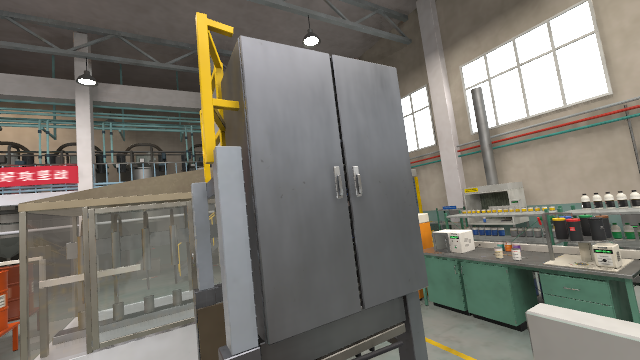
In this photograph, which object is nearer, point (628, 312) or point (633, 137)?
point (628, 312)

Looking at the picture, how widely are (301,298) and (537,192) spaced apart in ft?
25.043

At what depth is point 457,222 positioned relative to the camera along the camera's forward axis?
7.844 meters

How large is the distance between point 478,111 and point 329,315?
7.816m

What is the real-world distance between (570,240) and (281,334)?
11.007 ft

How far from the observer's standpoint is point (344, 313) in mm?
1005

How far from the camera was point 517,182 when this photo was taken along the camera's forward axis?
260.58 inches

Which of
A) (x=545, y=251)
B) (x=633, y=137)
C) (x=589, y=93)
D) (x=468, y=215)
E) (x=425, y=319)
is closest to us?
(x=545, y=251)

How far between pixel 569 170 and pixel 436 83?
4.123 metres

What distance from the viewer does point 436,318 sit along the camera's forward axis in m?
3.877

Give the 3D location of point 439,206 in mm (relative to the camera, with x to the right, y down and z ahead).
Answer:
(3865, 857, 8820)

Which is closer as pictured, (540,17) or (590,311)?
(590,311)

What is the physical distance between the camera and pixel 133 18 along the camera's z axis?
8209mm

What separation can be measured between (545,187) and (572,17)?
12.014ft

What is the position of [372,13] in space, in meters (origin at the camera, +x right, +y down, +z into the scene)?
(1.678, -5.321, 8.715)

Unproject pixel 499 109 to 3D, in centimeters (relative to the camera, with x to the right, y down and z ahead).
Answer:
(467.9, -183.8, 710.9)

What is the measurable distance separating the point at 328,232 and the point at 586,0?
26.267ft

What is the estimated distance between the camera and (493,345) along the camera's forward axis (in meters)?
3.060

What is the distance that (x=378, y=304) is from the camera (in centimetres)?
108.5

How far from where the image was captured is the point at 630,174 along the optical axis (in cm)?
518.0

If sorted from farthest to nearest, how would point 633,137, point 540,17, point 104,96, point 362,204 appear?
point 104,96, point 540,17, point 633,137, point 362,204

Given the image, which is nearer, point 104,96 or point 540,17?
point 540,17

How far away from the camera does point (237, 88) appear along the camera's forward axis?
40.03 inches
